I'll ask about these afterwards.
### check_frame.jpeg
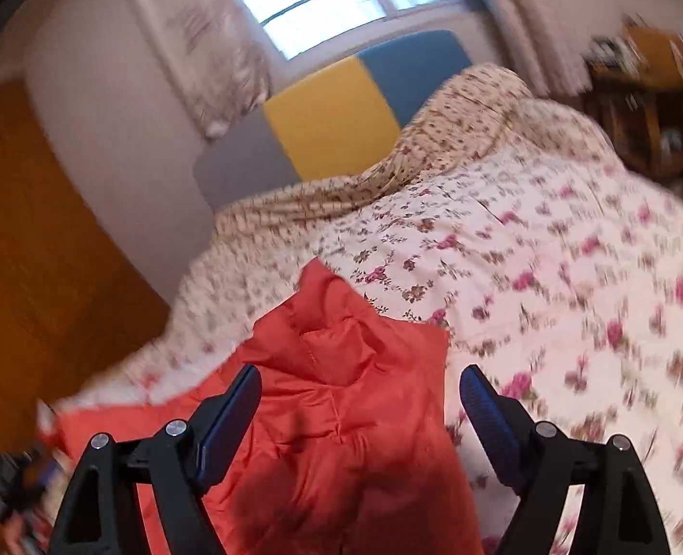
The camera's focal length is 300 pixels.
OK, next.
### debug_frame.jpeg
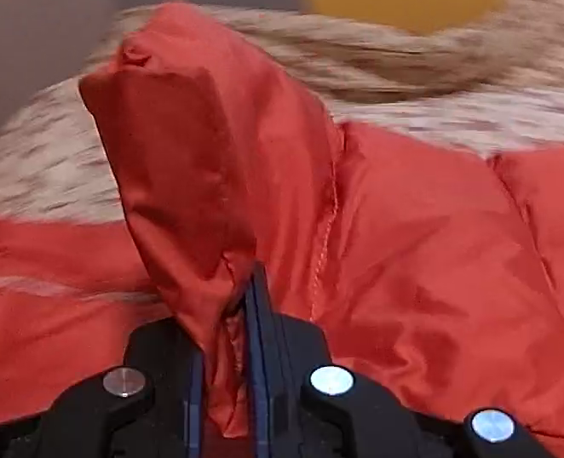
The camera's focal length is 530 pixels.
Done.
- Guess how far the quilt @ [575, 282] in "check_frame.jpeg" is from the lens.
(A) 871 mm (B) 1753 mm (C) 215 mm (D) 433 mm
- C
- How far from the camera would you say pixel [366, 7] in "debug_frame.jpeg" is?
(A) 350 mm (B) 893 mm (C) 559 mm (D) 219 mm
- B
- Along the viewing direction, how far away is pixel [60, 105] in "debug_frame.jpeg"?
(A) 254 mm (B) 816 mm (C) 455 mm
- B
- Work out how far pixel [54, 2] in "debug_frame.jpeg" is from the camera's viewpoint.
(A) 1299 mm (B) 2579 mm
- A
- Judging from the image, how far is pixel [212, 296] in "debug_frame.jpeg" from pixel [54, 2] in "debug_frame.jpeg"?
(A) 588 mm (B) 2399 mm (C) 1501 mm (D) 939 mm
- C
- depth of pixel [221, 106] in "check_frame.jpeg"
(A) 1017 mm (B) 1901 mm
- A
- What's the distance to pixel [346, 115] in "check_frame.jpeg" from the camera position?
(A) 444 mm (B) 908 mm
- B
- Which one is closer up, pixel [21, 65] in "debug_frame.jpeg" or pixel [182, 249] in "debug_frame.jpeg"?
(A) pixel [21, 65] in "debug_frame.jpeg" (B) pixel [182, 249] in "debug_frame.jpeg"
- B
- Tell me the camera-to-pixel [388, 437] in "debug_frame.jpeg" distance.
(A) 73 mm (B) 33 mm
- A
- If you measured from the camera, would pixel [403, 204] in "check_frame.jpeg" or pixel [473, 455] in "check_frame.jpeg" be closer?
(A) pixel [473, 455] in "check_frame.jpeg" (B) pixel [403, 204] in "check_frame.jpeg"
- A
